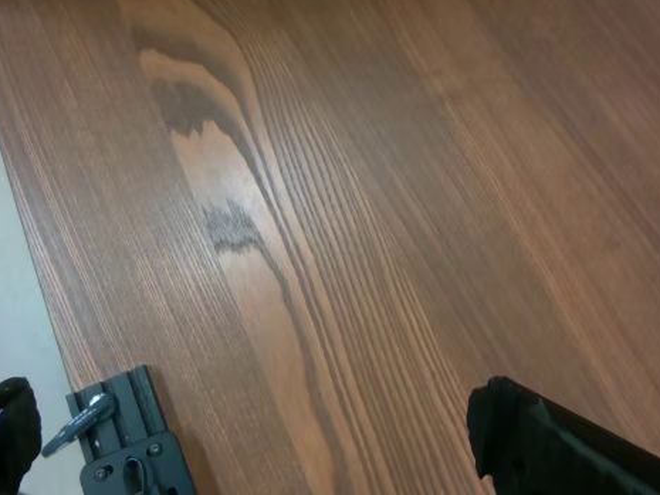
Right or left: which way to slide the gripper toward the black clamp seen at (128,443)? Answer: left
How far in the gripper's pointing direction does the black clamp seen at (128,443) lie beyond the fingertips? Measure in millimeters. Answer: ~165 mm
